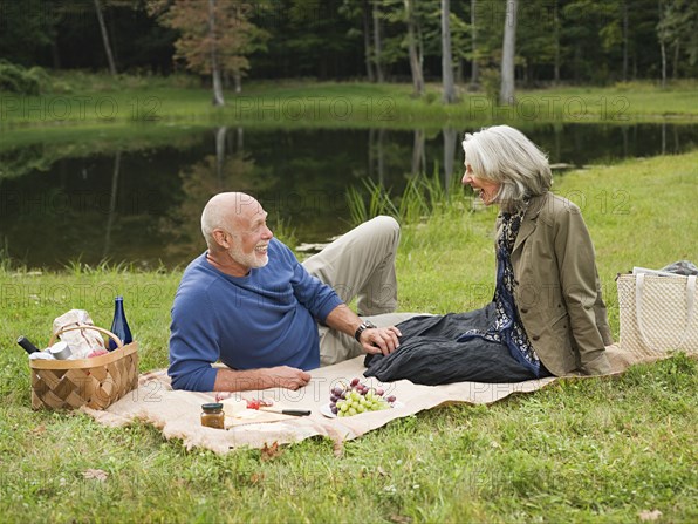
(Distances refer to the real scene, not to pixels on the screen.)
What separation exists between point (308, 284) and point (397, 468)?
1.77 metres

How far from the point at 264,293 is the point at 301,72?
52.8 meters

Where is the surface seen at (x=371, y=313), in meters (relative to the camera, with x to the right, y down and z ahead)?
(0.15, 0.33, 6.09)

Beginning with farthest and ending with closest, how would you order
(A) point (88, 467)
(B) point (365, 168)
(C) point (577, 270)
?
1. (B) point (365, 168)
2. (C) point (577, 270)
3. (A) point (88, 467)

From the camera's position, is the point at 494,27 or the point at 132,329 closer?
the point at 132,329

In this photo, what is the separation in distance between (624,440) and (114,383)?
100.0 inches

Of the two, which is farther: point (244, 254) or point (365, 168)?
point (365, 168)

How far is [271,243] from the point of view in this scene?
5587mm

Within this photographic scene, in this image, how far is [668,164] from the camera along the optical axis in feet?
53.0

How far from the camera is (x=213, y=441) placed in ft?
14.0

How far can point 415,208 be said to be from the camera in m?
12.0

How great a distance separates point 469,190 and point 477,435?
11.2 metres

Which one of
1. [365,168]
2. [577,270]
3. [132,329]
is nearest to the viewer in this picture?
[577,270]

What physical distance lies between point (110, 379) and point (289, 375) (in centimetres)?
94

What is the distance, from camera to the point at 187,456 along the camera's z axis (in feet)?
13.7

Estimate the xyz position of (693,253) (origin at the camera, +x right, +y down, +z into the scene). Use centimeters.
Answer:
(306, -7, 844)

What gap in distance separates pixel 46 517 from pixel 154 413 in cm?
111

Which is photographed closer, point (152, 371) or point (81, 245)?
point (152, 371)

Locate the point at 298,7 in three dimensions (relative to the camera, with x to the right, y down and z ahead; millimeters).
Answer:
(-2699, -13462, 50472)

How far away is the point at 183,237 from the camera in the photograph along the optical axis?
1287 cm

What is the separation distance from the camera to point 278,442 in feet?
14.0

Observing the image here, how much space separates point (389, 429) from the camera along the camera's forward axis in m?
4.46

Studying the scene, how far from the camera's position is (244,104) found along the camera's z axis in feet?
138
